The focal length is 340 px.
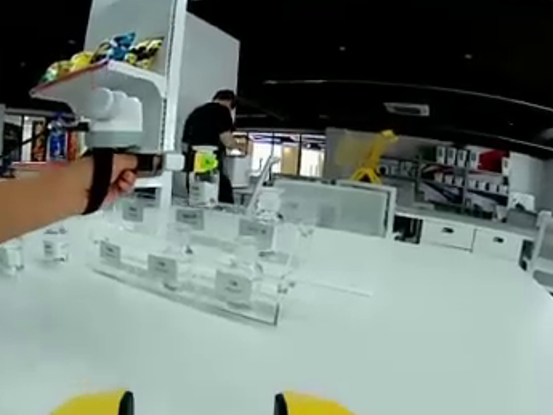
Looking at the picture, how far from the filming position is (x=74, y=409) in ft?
0.24

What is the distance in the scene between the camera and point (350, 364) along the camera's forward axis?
1.029ft

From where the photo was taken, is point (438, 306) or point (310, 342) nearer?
point (310, 342)

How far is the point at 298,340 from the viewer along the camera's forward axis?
356 mm

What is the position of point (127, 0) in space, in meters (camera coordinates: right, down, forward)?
(-0.671, -1.050, 1.331)

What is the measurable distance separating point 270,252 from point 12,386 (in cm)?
32.7

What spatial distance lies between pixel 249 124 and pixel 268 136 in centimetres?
40.0

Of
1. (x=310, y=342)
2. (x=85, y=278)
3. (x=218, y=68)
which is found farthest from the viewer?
(x=218, y=68)

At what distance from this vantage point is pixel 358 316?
0.44 meters

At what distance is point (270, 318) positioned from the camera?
38.8 centimetres

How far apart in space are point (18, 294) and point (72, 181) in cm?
17.5

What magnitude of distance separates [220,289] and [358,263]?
0.42 meters

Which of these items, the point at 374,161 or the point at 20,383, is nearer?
the point at 20,383

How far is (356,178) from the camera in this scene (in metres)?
2.67

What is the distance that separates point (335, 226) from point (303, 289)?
0.74m

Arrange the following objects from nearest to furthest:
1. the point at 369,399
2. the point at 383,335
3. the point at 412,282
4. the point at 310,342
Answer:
the point at 369,399, the point at 310,342, the point at 383,335, the point at 412,282

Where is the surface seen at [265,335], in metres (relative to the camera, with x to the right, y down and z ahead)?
(-0.009, 0.142, 0.358)

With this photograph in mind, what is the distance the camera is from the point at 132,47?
1.13m

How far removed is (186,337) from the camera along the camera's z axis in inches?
12.98

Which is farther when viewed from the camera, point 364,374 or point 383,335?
point 383,335

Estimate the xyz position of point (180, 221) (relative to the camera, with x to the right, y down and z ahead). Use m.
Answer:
(-0.140, 0.021, 0.481)

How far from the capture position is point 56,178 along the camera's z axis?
333 millimetres

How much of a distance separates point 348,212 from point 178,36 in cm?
97.9
